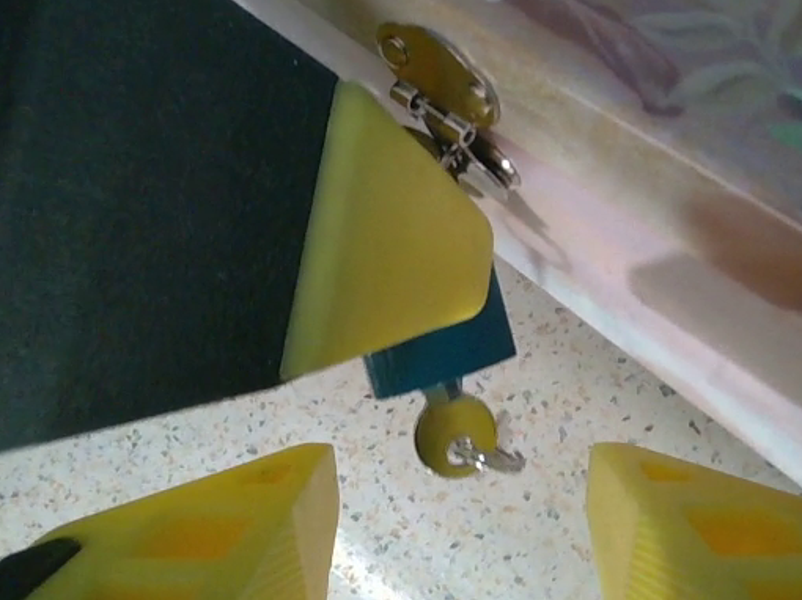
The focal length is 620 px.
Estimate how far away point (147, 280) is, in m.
0.063
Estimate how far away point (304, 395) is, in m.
0.213
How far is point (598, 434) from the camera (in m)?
0.178
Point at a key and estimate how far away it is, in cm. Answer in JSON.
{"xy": [456, 429], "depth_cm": 10.3}
